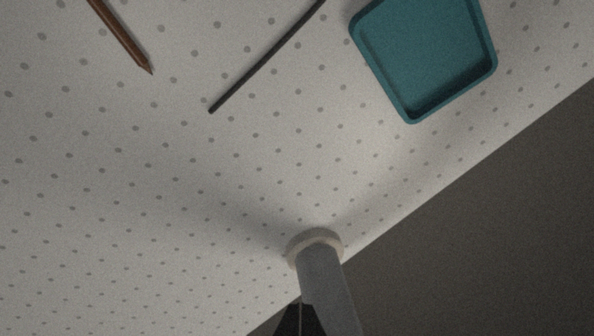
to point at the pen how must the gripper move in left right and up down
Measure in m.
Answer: The offset is 0.162 meters to the left and 0.069 meters up.
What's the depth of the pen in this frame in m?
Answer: Close to 0.319 meters.
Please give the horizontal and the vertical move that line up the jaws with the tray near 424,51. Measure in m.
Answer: Jog 0.129 meters to the right and 0.045 meters up.
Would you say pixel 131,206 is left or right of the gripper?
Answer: From what I can see, left.
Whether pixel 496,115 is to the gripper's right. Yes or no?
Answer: Yes
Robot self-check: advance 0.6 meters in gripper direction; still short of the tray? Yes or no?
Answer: No
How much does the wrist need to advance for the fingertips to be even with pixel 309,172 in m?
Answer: Estimated 0.330 meters.
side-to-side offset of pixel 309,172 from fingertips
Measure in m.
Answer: Something like 0.008 meters to the right.
